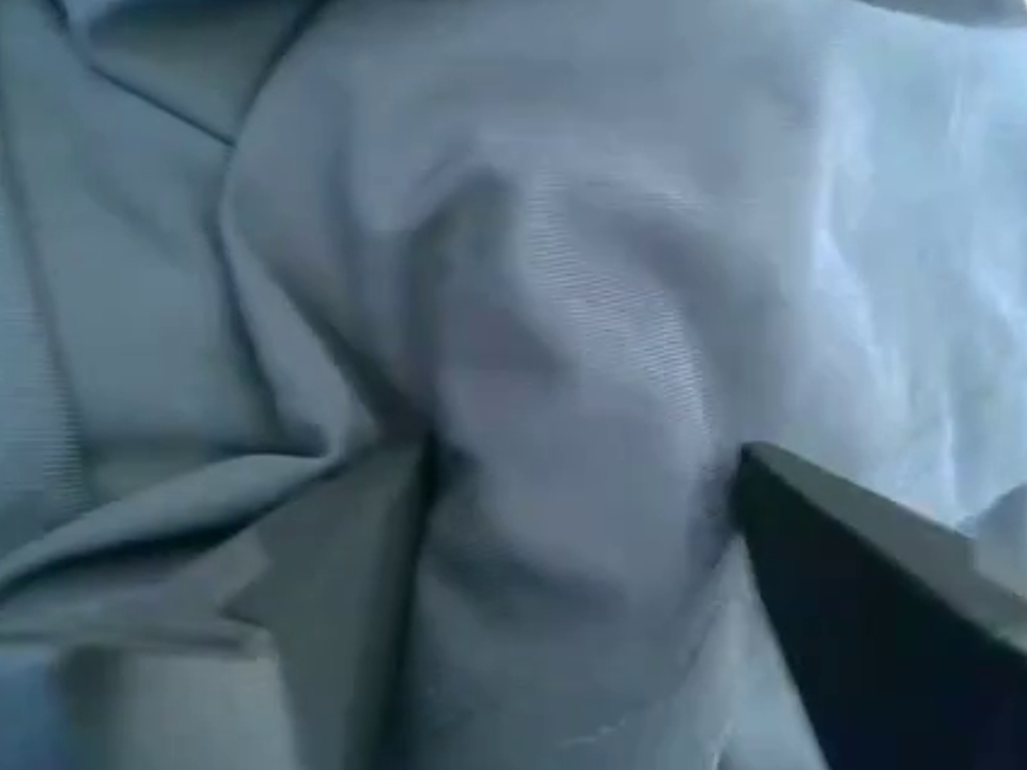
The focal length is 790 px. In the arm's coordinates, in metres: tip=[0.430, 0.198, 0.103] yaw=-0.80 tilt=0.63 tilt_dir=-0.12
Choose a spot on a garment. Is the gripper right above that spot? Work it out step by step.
Garment: at (226, 197)
Where the gripper would land: (580, 485)
Offset right in the picture ≈ -0.044 m
Offset up in the picture ≈ 0.038 m
Picture right, in the arm's axes = (cos(yaw), sin(yaw)) = (cos(-0.80), sin(-0.80)) = (0.697, -0.717)
Picture up, in the arm's axes = (-sin(yaw), cos(yaw)) = (0.717, 0.697)
Move = offset right * picture right + offset up * picture up = -0.044 * (0.697, -0.717) + 0.038 * (0.717, 0.697) = (-0.003, 0.058) m
Goal = tip + move = (0.430, 0.198) + (-0.003, 0.058) = (0.427, 0.256) m
Length of the move = sqrt((-0.003)^2 + 0.058^2) = 0.058 m
Lined up (within 0.02 m)? 0.058 >= 0.02, so no
